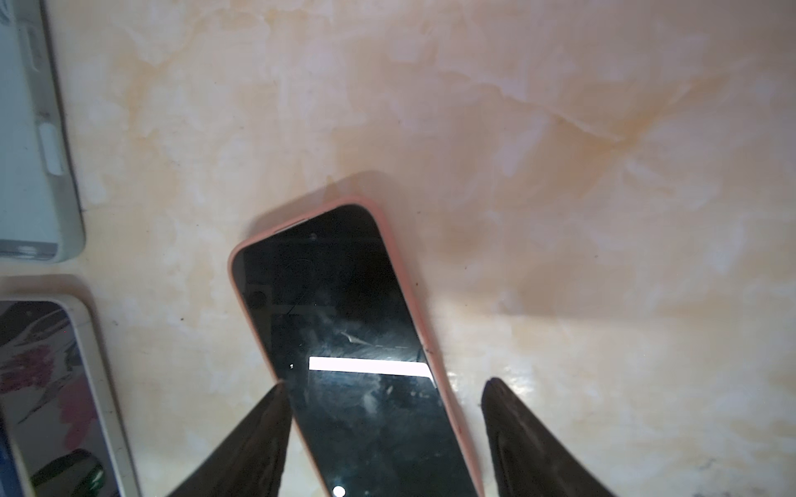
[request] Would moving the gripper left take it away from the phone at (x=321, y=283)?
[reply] no
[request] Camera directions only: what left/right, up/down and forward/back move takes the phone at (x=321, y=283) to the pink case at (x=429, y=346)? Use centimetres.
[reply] right 4.7; down 2.7; forward 0.4
